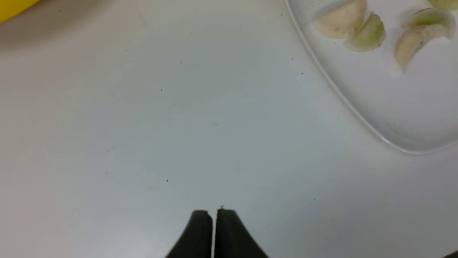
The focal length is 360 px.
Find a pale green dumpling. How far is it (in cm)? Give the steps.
Position in the image: (367, 41)
Edge pixels: (357, 51), (382, 21)
Size in pixels = √((382 - 357)² + (51 - 21)²) = 39 px
Actual size ≈ 4.0 cm
Distance = focal length × actual size / size in pixels = 360 × 4.0 / 39 = 36.9 cm
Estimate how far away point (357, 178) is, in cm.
32.9
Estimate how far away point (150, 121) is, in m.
0.347
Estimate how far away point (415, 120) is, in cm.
34.1
